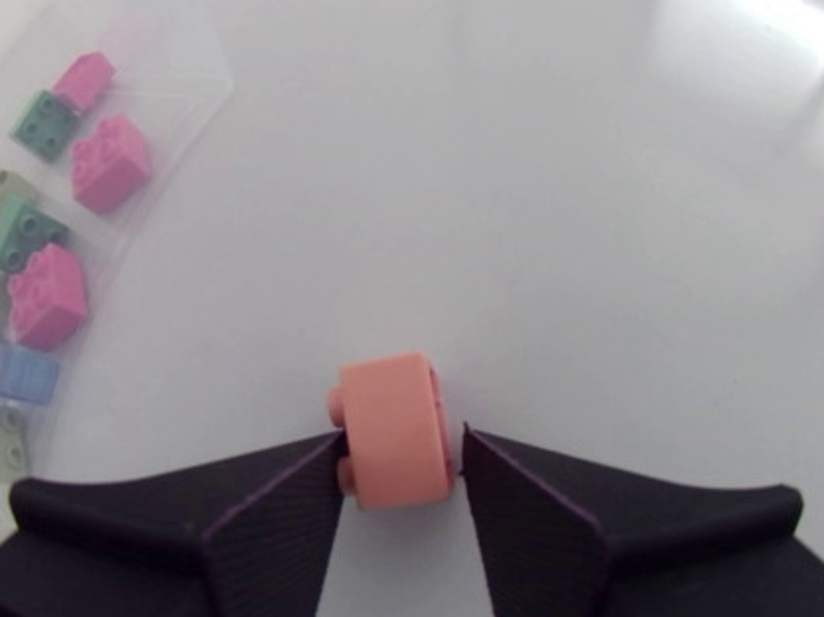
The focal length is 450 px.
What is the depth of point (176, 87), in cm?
17.6
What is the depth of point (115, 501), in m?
0.04
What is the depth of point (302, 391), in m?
0.13
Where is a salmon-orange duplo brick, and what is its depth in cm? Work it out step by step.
Pixel: (393, 428)
Opposite edges: (375, 359), (406, 506)
Size in pixels = sqrt((406 - 375)^2 + (506 - 359)^2) = 150 px
True size ≈ 3.2 cm
Depth = focal length * true size / size in pixels = 450 * 3.2 / 150 = 9.6 cm
